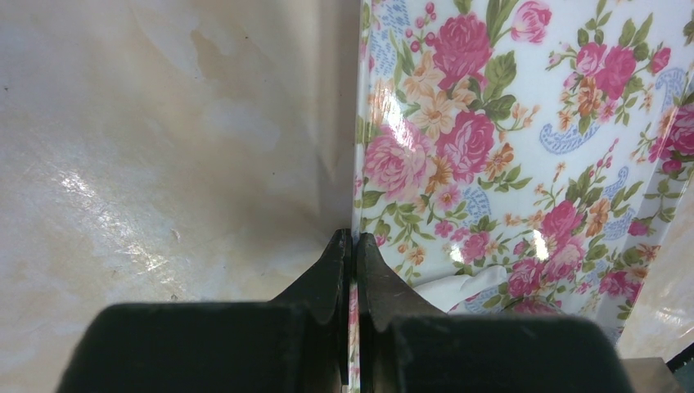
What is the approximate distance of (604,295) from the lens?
0.762 ft

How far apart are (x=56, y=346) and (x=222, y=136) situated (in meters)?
0.095

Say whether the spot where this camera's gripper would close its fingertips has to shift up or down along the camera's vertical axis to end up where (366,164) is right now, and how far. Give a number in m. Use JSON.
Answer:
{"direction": "up", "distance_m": 0.032}

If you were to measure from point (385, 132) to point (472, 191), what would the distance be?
0.054 meters

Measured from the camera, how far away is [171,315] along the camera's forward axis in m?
0.034

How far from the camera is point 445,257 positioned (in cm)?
16.8

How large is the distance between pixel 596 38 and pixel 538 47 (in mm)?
30

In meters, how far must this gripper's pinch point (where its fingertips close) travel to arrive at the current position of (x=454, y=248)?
0.052

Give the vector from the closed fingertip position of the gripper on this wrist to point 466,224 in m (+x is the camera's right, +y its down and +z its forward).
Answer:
(0.053, -0.006, 0.015)

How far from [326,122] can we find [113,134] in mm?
65

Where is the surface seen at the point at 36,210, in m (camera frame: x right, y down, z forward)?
(-0.094, 0.004, 0.103)

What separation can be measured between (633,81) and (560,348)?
7.29 inches

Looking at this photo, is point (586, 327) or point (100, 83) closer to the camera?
point (586, 327)

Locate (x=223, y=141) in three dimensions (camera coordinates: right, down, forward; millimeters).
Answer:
(-42, -18, 115)

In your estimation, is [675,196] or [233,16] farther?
[675,196]

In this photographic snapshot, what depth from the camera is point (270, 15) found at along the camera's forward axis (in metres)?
0.105

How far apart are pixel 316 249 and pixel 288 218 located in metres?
0.019

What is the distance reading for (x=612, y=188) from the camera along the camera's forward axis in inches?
7.48

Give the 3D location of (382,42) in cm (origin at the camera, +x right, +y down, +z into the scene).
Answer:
(1.0, -5.1, 11.7)

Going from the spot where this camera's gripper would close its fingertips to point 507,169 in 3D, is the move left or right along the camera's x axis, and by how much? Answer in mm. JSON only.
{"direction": "right", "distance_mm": 70}

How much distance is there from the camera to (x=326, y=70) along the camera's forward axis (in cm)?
11.6

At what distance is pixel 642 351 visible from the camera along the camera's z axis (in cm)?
32.3

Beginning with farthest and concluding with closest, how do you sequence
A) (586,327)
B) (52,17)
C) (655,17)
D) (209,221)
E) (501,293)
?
(501,293)
(655,17)
(209,221)
(52,17)
(586,327)

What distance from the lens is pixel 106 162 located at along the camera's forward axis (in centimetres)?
10.5

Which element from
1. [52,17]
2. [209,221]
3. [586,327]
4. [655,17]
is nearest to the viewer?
[586,327]

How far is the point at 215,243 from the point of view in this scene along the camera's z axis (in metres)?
0.128
